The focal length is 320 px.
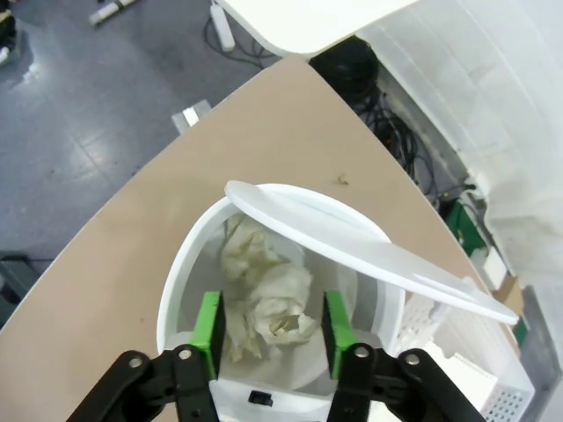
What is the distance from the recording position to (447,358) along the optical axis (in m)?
0.35

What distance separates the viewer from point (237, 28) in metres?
1.27

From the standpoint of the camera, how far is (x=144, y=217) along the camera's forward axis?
0.881 feet

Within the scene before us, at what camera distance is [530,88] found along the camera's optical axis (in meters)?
0.86

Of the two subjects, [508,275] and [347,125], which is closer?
[347,125]

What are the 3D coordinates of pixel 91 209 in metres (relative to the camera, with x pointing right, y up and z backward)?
(-0.709, 0.032, -1.036)

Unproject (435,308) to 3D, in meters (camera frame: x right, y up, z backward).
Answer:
(0.148, -0.088, -0.278)

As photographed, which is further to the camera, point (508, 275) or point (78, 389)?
point (508, 275)

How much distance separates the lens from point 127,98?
111.1cm

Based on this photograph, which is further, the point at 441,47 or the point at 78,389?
the point at 441,47

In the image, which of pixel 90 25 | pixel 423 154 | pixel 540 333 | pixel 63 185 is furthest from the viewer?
pixel 540 333

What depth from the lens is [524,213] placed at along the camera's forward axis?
127.3cm

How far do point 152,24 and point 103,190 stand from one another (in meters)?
0.78

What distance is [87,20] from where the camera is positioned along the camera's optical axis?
42.21 inches

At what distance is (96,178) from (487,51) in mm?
1559

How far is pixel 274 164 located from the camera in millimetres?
309

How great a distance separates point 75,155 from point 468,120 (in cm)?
165.8

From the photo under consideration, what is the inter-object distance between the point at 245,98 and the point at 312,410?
0.28 meters

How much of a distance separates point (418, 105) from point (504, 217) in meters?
0.75

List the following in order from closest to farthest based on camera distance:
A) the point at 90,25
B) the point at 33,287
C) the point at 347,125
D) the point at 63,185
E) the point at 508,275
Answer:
the point at 33,287, the point at 347,125, the point at 63,185, the point at 90,25, the point at 508,275

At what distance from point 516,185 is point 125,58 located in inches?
72.99

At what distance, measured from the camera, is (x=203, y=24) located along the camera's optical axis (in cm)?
123.5

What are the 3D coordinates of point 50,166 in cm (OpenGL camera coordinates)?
(-90.0, 20.0, -99.7)
